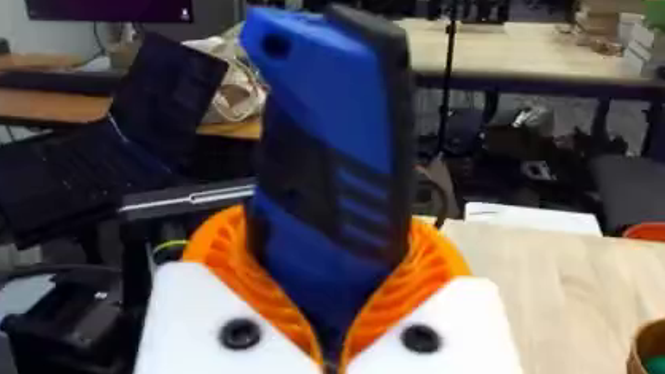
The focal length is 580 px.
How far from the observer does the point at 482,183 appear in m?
2.183

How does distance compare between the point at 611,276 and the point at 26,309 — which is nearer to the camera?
the point at 26,309

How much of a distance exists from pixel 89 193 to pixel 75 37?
7.502 feet

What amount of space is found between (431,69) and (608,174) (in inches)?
25.53

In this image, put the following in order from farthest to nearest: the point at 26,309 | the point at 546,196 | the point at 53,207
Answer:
the point at 546,196 > the point at 53,207 > the point at 26,309

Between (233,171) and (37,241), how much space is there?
2.232ft

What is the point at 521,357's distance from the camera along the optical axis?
62.8 cm

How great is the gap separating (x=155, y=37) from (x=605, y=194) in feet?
3.663

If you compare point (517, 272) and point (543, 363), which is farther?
point (517, 272)

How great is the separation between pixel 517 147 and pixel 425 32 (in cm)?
59.0

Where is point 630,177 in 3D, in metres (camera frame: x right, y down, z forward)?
(0.774, -0.026, 1.533)

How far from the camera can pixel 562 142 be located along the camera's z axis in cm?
221.7

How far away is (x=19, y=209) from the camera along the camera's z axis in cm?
84.0

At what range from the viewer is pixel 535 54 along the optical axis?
81.50 inches

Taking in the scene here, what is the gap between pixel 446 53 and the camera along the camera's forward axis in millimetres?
2052

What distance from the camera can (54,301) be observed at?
368 millimetres

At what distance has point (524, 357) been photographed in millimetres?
631

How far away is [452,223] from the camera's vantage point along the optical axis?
88.8cm

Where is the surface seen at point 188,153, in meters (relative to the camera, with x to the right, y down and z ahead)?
(-0.227, -0.053, 0.911)

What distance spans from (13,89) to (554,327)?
163.6 cm

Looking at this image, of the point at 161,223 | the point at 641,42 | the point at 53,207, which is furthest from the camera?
the point at 641,42

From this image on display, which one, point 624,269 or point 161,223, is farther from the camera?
point 624,269

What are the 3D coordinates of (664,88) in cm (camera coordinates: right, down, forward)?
(98.1, -29.3, 174.0)
